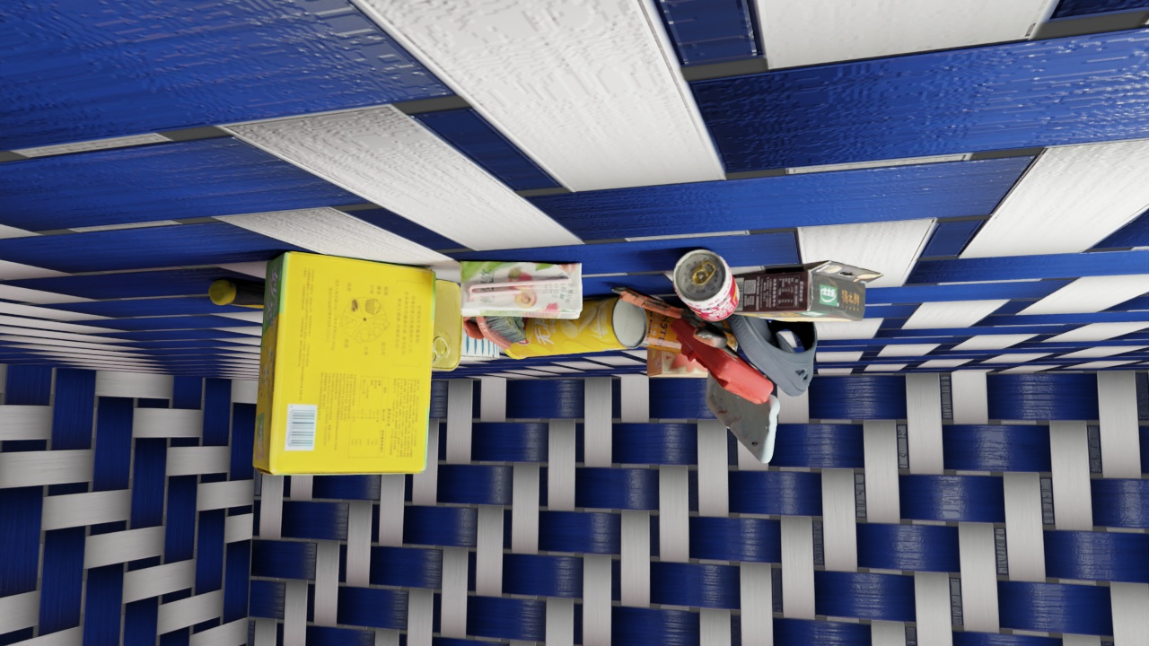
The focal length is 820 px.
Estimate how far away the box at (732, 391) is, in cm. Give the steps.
Endpoints: (672, 325), (775, 433)
Actual size ≈ 18.0 cm
Size in pixels = sqrt((775 - 672)^2 + (433 - 325)^2) = 149 px
Distance = focal length * actual size / size in pixels = 820 * 18.0 / 149 = 99.1 cm
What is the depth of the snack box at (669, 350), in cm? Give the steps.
Endpoints: (652, 312), (652, 377)
Actual size ≈ 9.4 cm
Size in pixels = 377 - 312 = 65 px
Distance = focal length * actual size / size in pixels = 820 * 9.4 / 65 = 118.6 cm
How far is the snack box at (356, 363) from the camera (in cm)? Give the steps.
Endpoints: (337, 256), (337, 475)
Actual size ≈ 21.8 cm
Size in pixels = 475 - 256 = 219 px
Distance = focal length * actual size / size in pixels = 820 * 21.8 / 219 = 81.6 cm
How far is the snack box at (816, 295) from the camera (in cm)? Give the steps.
Endpoints: (735, 279), (881, 276)
Actual size ≈ 15.8 cm
Size in pixels = sqrt((881 - 735)^2 + (279 - 276)^2) = 146 px
Distance = focal length * actual size / size in pixels = 820 * 15.8 / 146 = 88.7 cm
